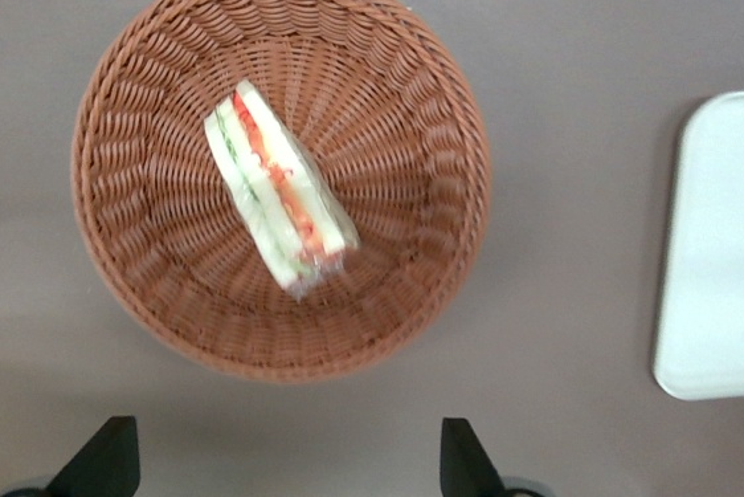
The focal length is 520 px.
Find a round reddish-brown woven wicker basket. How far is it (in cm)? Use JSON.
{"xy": [158, 94], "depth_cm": 37.4}
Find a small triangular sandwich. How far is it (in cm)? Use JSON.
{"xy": [278, 188], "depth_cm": 31.3}
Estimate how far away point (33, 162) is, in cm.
40.5
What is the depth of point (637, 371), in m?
0.466
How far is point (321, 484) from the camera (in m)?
0.503
